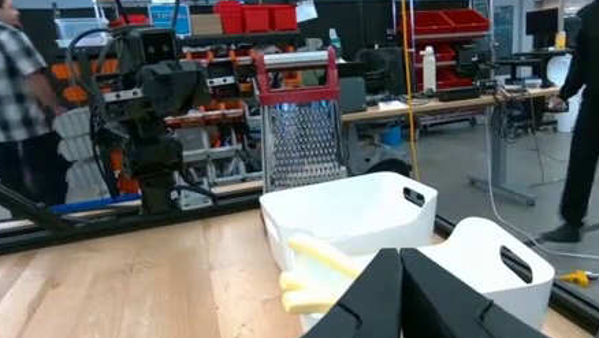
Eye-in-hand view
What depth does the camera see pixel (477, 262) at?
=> Maybe 0.41 meters.
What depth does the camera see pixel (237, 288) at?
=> Maybe 0.52 meters.
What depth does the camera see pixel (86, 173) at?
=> Maybe 2.82 meters.
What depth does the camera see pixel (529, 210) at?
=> Maybe 2.72 meters.
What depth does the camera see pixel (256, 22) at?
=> Maybe 2.29 meters.
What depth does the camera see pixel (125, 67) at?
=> Maybe 0.64 meters.
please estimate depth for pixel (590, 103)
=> Close to 2.02 meters.
